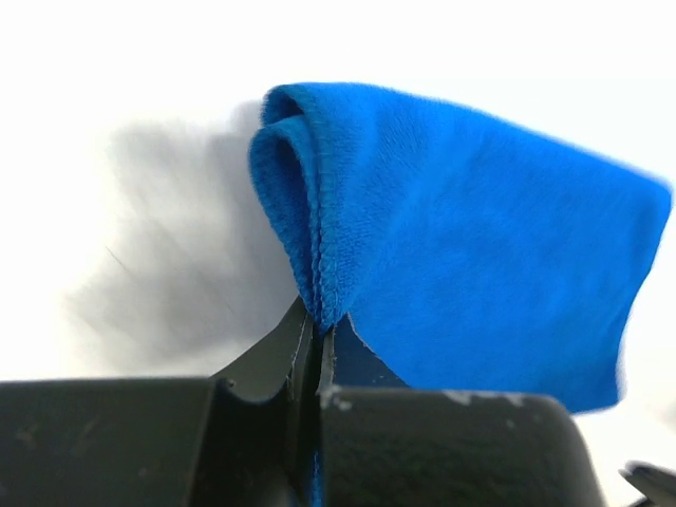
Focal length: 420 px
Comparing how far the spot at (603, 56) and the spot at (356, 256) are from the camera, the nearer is the spot at (356, 256).
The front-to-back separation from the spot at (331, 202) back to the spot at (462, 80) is 2.7 inches.
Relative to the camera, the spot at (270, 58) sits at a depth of 5.9 inches.
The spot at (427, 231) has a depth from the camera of 7.4 inches.
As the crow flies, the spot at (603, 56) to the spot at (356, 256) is 8.4 inches.
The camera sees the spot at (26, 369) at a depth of 5.5 inches.
